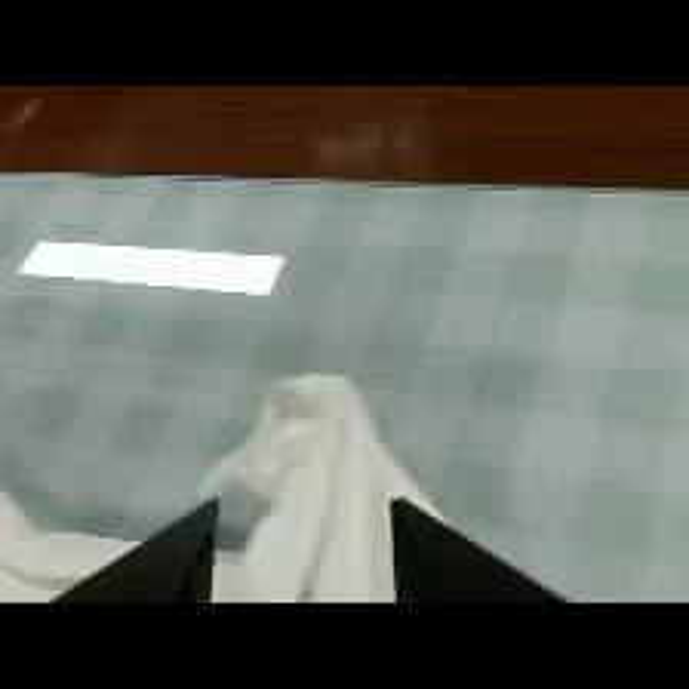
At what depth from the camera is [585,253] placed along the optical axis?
18.54 inches

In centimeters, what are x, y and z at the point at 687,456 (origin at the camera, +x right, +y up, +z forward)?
(21.2, -4.0, 38.7)

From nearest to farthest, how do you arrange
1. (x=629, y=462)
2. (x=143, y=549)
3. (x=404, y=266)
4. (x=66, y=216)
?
(x=143, y=549)
(x=629, y=462)
(x=404, y=266)
(x=66, y=216)

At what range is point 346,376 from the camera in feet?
1.553

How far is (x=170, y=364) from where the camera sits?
0.525 m

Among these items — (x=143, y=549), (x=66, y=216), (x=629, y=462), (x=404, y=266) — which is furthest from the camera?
(x=66, y=216)

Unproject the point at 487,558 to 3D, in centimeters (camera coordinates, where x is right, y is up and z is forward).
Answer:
(4.1, -3.8, 15.2)

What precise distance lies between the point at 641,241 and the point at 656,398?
4.61 inches

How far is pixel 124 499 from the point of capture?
1.567 feet

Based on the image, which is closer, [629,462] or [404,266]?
[629,462]

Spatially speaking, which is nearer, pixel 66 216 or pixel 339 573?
pixel 339 573

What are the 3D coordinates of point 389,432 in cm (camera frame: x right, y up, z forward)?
(5.7, -3.1, 44.4)

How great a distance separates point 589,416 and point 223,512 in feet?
0.756

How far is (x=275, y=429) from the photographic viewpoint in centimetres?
47.1

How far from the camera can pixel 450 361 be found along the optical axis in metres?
0.457

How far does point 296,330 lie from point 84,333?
18.3 centimetres

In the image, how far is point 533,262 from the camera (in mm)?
479

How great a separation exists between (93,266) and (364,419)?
295 millimetres

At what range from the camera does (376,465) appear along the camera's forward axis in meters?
0.438

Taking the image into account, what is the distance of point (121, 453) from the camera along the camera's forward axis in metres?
0.498

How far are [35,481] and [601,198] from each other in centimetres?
44.6

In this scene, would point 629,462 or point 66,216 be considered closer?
point 629,462

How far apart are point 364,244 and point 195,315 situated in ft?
0.459
